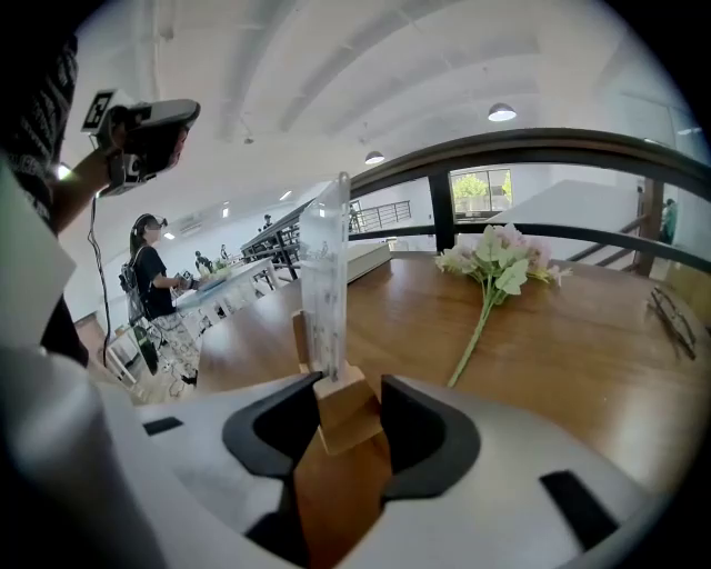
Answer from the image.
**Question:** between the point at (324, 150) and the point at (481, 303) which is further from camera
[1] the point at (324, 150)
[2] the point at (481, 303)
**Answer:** 1

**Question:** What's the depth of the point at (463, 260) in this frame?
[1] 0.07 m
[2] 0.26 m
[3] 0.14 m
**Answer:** 2

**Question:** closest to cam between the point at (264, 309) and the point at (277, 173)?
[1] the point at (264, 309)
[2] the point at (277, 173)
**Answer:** 1

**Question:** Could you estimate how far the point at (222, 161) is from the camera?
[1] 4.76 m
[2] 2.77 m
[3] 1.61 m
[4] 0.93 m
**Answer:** 2

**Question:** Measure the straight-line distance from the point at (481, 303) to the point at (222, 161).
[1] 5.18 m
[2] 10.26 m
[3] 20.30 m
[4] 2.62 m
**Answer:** 1

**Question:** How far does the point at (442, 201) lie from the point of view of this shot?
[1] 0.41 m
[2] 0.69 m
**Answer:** 1

